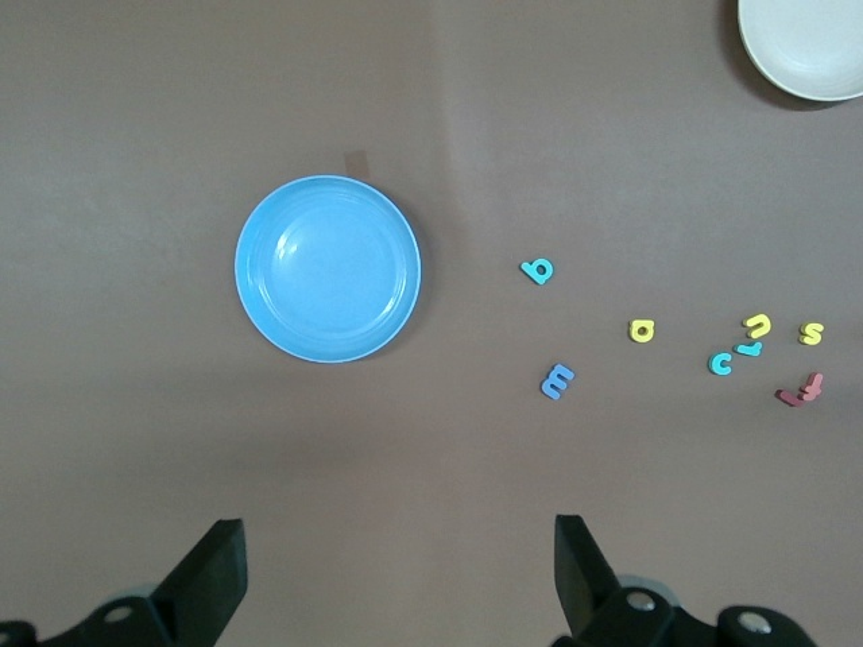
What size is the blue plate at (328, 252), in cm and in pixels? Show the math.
Actual span: about 19.8 cm
Edges: (327, 175), (327, 361)
Span in the image = 361 - 175 = 186 px
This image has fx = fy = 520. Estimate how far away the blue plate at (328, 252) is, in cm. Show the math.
Distance from the camera = focal length * actual span / span in the image = 520 * 19.8 / 186 = 55.4 cm
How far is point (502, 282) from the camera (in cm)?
57.6
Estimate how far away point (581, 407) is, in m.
0.594
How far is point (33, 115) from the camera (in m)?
0.560
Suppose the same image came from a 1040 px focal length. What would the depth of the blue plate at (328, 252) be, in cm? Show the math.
Distance from the camera = focal length * actual span / span in the image = 1040 * 19.8 / 186 = 110.7 cm
